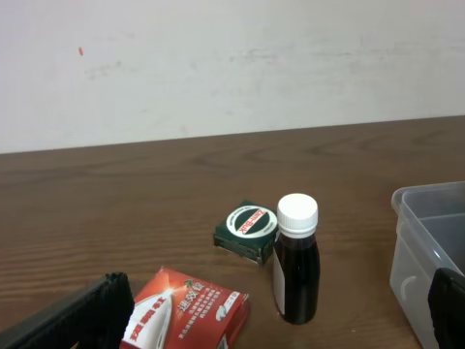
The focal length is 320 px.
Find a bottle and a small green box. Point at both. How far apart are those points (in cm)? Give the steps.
Bottle: at (296, 255), depth ≈ 23.5 cm
Small green box: at (245, 233), depth ≈ 33.5 cm
Difference in the image plane ≈ 4.7 cm
Depth difference = 33.5 − 23.5 = 10.0 cm
Total distance = √(difference in the image plane² + depth difference²) = √(4.7² + 10.0²) = 11.0 cm
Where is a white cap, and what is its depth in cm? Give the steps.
Position in the image: (296, 209)
Edge pixels: (297, 194), (297, 237)
Size in pixels = 237 − 194 = 43 px
True size ≈ 3.2 cm
Distance = focal length × true size / size in pixels = 320 × 3.2 / 43 = 23.8 cm
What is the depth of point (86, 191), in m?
0.460
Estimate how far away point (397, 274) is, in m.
0.269
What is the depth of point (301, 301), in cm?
25.3
